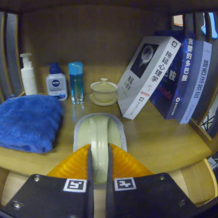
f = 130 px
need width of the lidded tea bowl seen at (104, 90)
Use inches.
Around 2.8 inches.
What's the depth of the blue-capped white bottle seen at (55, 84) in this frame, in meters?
Around 0.376 meters.
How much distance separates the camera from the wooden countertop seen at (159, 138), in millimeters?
Around 256 millimeters.
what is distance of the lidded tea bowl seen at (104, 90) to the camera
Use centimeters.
Around 35.3 centimeters.
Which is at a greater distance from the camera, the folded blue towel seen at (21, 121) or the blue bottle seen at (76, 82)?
The blue bottle.
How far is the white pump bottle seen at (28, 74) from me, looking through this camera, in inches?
Around 13.9 inches.
